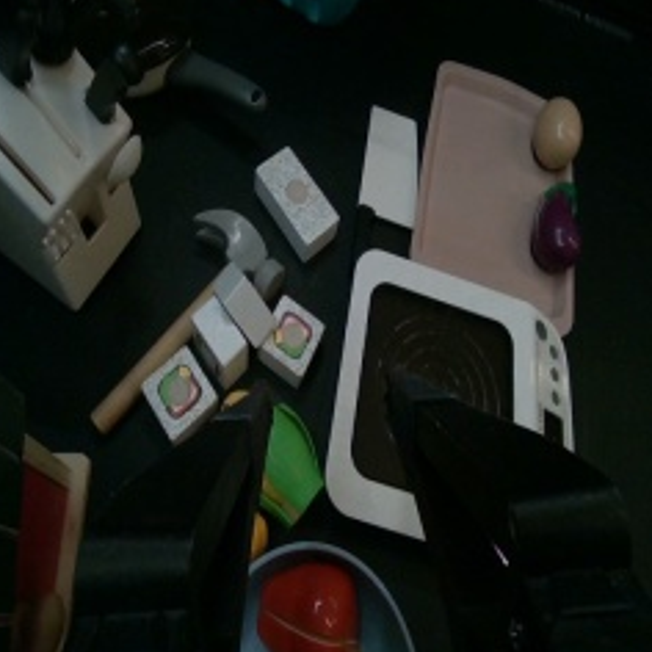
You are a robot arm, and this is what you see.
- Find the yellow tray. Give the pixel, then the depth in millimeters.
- I can't find the yellow tray in this picture.
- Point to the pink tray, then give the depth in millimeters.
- [490, 95], 459mm
